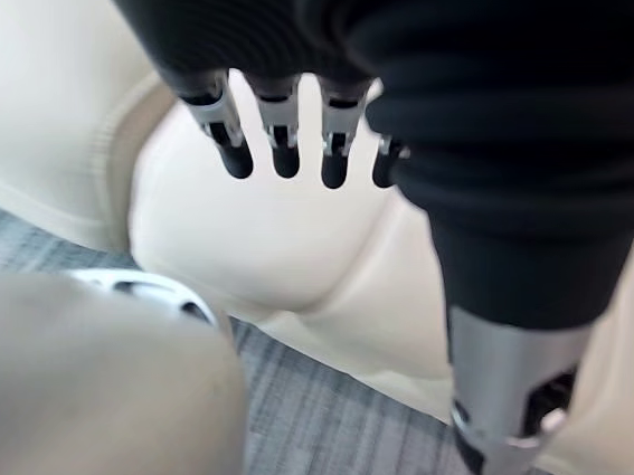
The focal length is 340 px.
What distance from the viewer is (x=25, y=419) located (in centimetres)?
12.6

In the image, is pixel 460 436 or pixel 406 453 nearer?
pixel 460 436

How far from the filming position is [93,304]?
198 millimetres

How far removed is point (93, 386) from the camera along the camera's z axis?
0.152 metres

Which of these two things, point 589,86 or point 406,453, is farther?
point 406,453

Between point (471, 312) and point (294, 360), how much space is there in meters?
0.557

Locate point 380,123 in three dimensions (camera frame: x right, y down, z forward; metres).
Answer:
(0.010, -0.018, 0.054)

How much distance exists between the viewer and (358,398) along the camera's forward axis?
0.605 m

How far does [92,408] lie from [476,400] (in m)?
0.153

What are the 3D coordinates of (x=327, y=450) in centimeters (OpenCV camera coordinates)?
(1.7, 36.0, 55.9)

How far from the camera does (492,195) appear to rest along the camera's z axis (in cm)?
4.6

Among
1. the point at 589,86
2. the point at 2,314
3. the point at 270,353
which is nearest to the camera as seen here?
the point at 589,86

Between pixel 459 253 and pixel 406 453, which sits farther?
pixel 406 453

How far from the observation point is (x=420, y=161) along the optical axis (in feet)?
0.175

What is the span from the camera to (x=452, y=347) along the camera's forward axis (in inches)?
2.91

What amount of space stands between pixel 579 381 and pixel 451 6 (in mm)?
396

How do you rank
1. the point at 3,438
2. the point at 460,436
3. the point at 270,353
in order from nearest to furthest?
the point at 460,436 < the point at 3,438 < the point at 270,353

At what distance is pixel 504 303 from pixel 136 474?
6.42 inches

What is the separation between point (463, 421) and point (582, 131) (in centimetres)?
7.1

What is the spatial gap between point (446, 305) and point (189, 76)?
75mm

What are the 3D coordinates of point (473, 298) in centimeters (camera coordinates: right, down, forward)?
(2.9, 1.1, 6.1)

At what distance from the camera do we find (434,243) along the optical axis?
63mm

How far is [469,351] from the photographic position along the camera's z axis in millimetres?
68
